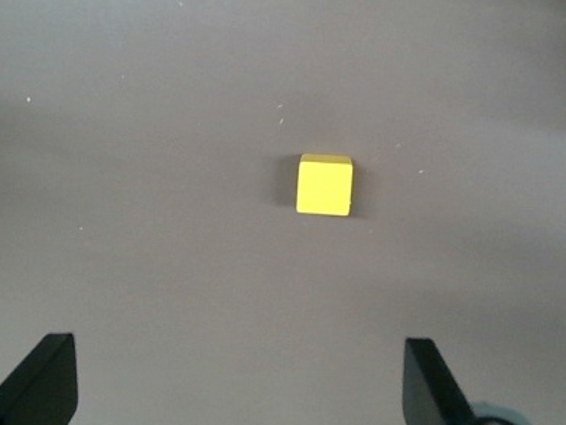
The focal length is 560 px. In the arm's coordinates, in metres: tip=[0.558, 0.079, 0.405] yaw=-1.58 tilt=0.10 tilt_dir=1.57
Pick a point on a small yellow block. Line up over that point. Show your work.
Small yellow block: at (325, 175)
Spot straight below the gripper: (305, 166)
Offset right in the picture ≈ 0.019 m
Offset up in the picture ≈ -0.009 m
Picture right, in the arm's axes = (cos(yaw), sin(yaw)) = (cos(-1.58), sin(-1.58)) = (-0.009, -1.000)
Picture up, in the arm's axes = (-sin(yaw), cos(yaw)) = (1.000, -0.009)
Move = offset right · picture right + offset up · picture up = 0.019 · (-0.009, -1.000) + (-0.009) · (1.000, -0.009) = (-0.009, -0.019) m
Goal = tip + move = (0.558, 0.079) + (-0.009, -0.019) = (0.549, 0.060) m
Length of the move = √((-0.009)² + (-0.019)²) = 0.021 m
Lined up before moving (within 0.02 m)? 0.021 ≥ 0.02, so no
